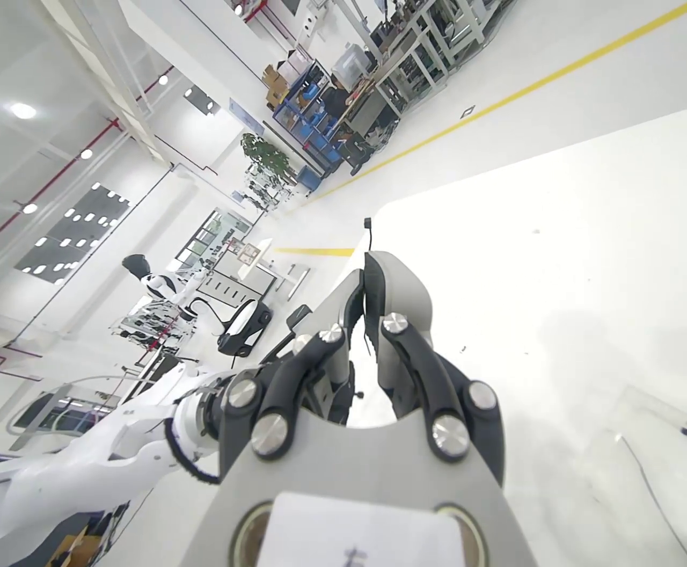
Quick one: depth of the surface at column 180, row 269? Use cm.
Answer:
About 566.7 cm
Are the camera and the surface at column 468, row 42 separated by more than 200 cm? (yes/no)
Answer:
Yes
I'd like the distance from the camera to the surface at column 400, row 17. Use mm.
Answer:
About 3334 mm
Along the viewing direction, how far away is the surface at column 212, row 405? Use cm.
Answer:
About 24.3 cm
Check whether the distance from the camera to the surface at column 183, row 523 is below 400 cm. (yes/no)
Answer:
Yes
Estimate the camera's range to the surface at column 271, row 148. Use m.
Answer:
About 5.099 m
